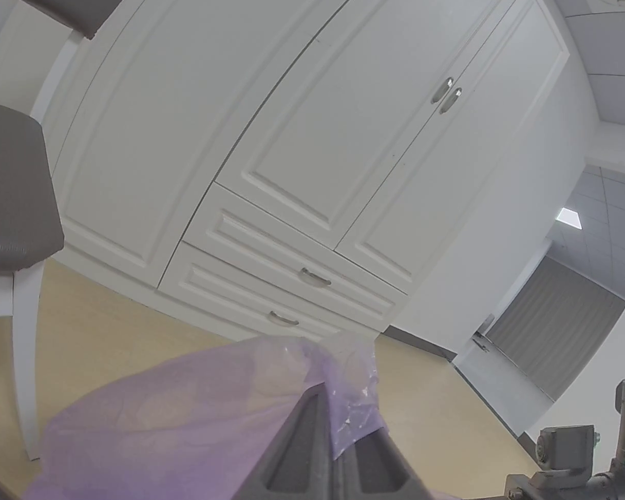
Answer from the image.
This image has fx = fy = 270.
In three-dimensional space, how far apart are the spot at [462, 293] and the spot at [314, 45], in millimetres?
1969 millimeters

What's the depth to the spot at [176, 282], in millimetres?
730 millimeters

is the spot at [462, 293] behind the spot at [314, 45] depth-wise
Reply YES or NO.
YES

